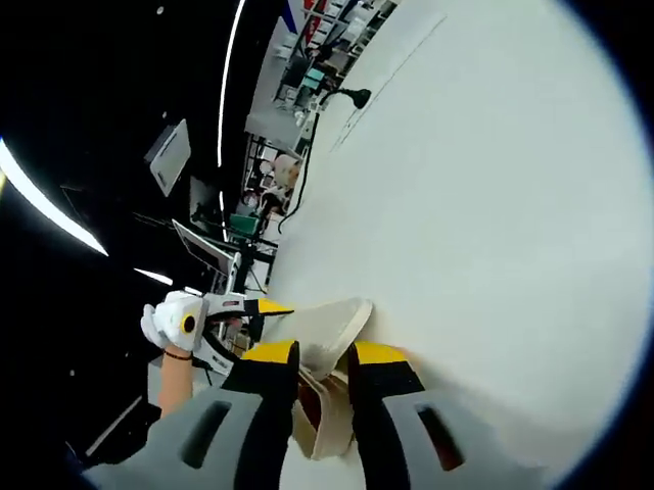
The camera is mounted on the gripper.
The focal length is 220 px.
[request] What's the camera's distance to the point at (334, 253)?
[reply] Around 8.4 in.
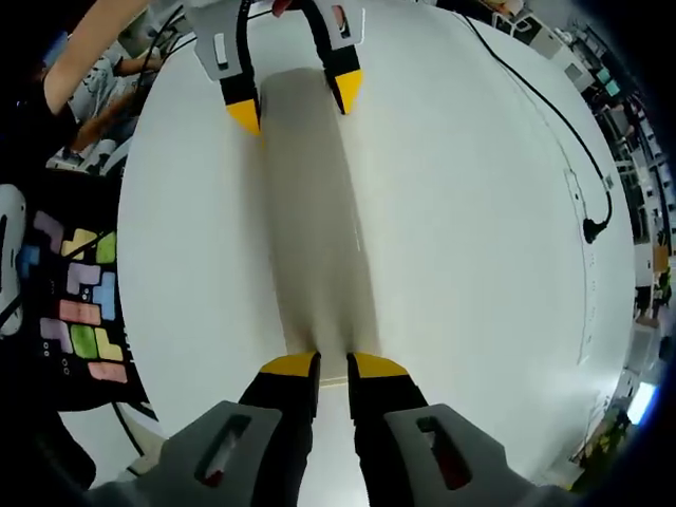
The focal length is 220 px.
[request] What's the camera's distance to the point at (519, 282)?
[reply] Around 5.9 in.
